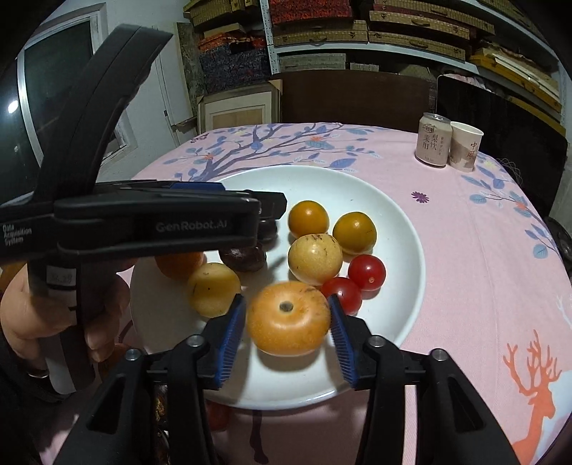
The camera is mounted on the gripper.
depth reading for the pale yellow fruit at <315, 258>: 15 cm
shallower of the large orange fruit at <287, 323> and the white plate at <400, 222>: the large orange fruit
estimated 3D distance, the surface at <248, 283> to the pale yellow fruit at <315, 258>: 7 cm
the large orange fruit at <287, 323> ↔ the white plate at <400, 222> distance: 14 cm
the surface at <176, 282> → the surface at <131, 130> length: 138 cm
estimated depth of the surface at <176, 282>: 19 cm
